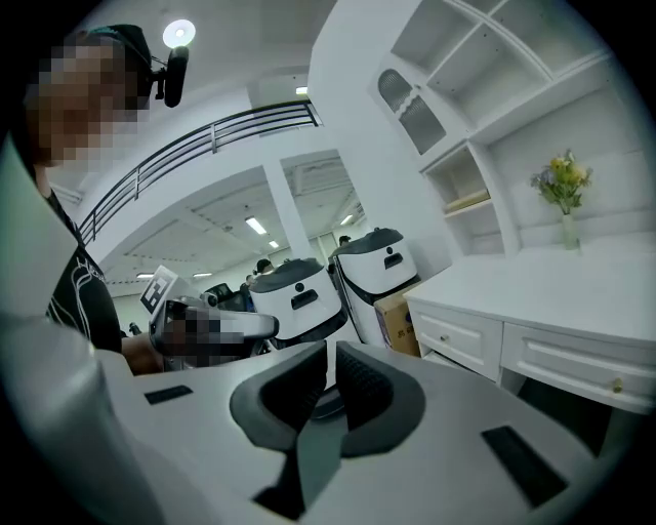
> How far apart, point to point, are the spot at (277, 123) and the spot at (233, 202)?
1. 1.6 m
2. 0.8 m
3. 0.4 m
1
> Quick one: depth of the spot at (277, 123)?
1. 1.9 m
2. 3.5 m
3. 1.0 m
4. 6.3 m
1
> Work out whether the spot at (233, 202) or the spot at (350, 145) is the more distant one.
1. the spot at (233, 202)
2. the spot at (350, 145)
1
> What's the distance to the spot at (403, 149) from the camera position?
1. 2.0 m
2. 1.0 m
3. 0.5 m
2
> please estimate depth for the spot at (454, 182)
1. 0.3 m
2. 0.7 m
2
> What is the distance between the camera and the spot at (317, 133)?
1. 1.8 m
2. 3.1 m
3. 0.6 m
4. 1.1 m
1
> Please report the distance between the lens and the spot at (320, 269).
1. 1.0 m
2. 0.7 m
1
